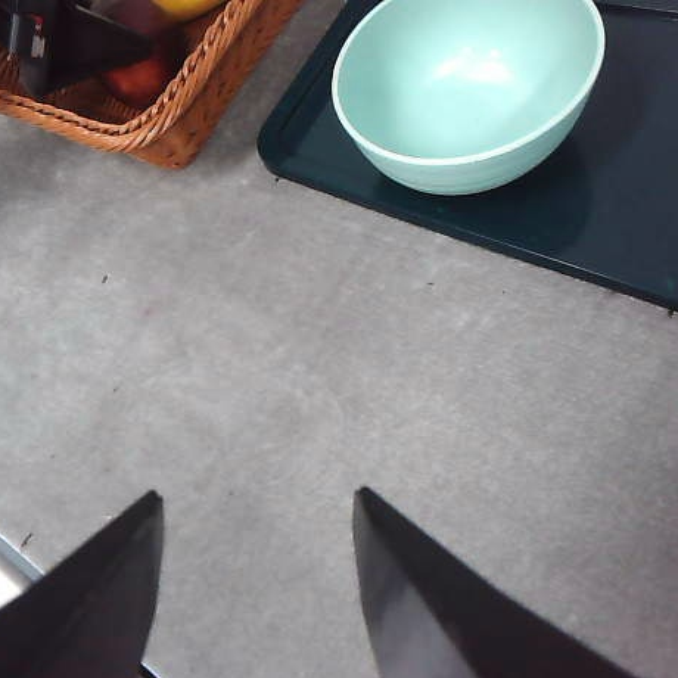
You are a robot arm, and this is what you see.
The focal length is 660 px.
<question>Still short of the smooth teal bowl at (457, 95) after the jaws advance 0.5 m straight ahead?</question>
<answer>no</answer>
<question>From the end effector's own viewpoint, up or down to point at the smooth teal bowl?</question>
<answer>The gripper should go up.</answer>
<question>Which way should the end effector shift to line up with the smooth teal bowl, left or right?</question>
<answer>Right!</answer>
